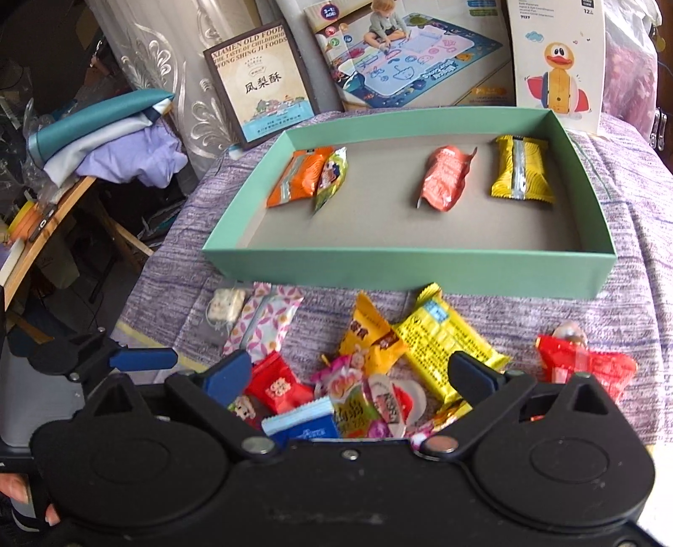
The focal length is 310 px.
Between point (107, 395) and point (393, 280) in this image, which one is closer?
point (107, 395)

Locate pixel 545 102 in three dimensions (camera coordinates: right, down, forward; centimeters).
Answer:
(28.9, -25.7, 33.7)

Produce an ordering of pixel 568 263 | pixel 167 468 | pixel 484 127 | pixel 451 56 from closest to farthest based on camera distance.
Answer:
1. pixel 167 468
2. pixel 568 263
3. pixel 484 127
4. pixel 451 56

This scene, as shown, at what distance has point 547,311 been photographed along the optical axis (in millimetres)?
218

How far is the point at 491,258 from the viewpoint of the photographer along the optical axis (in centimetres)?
20.5

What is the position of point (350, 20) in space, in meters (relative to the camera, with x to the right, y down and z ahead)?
(0.004, -0.410, 0.375)

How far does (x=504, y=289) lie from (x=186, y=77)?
0.64 m

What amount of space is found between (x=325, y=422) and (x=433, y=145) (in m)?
0.36

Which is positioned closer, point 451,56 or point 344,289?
point 344,289

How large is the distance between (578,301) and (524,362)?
0.07 metres

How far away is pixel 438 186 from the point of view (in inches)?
12.38

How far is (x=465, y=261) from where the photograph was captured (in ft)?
0.71

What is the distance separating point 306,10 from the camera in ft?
1.21

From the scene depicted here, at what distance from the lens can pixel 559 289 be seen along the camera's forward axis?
21.0 centimetres

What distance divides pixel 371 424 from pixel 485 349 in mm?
94

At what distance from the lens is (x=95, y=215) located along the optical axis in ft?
2.00

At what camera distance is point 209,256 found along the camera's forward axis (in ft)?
1.02

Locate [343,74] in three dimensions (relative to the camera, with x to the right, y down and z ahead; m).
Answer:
(-0.008, -0.355, 0.466)

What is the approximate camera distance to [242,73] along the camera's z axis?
1.549 feet

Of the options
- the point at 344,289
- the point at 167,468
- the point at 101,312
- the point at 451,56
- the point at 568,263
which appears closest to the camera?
the point at 167,468

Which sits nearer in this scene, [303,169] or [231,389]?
[231,389]

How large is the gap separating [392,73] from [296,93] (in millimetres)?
189

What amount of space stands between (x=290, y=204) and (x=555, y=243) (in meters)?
0.32
